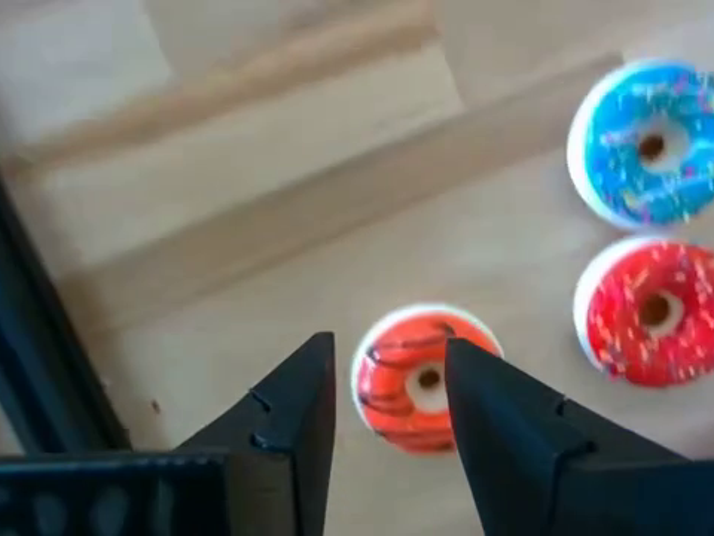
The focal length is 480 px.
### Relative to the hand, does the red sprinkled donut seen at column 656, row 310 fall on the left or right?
I'd say right.

